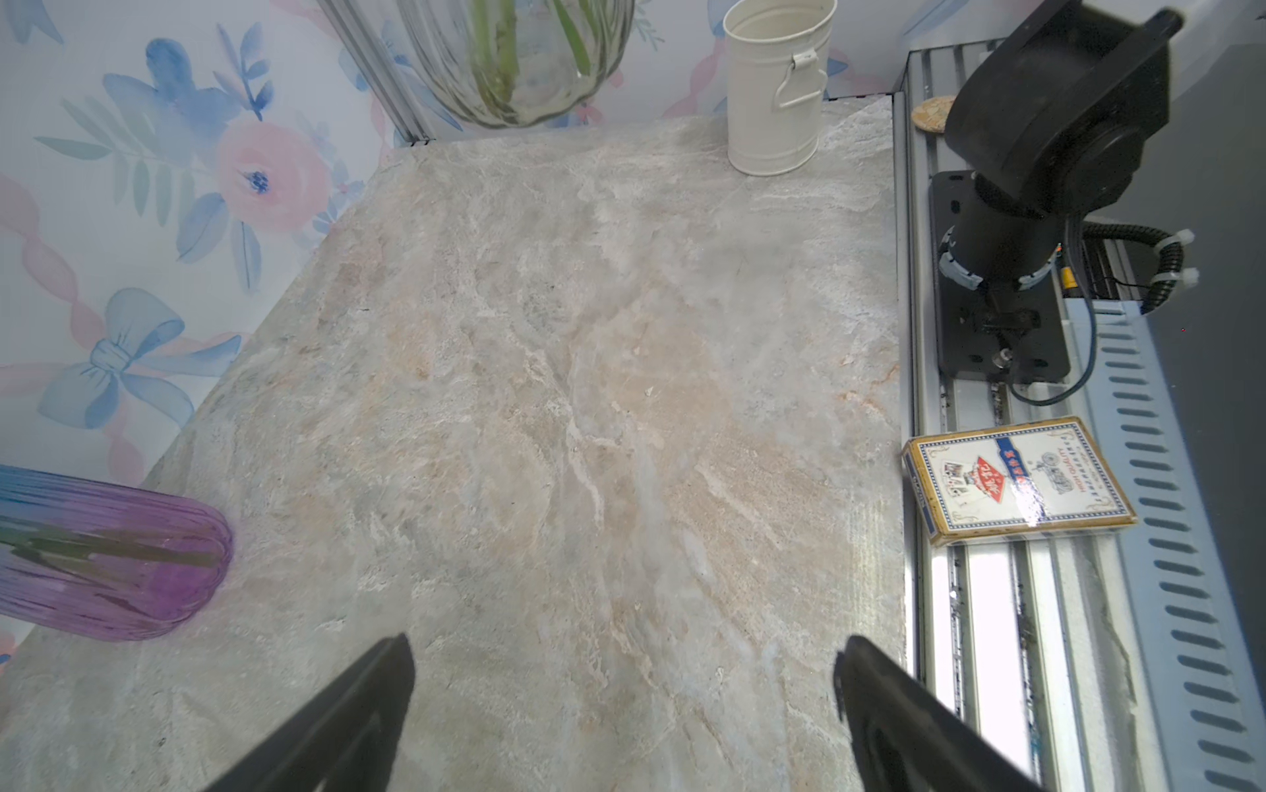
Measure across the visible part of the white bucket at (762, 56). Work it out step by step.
Real span ≈ 8.5 cm
Edge pixels: (728, 87), (825, 87)
Span in pixels = 825 - 728 = 97 px
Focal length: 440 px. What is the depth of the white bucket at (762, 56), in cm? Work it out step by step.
Distance = focal length × real span / span in pixels = 440 × 8.5 / 97 = 38.6 cm
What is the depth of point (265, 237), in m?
0.579
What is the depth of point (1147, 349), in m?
0.288
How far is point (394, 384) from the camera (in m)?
0.446
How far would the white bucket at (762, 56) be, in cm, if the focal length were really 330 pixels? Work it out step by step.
Distance = focal length × real span / span in pixels = 330 × 8.5 / 97 = 28.9 cm
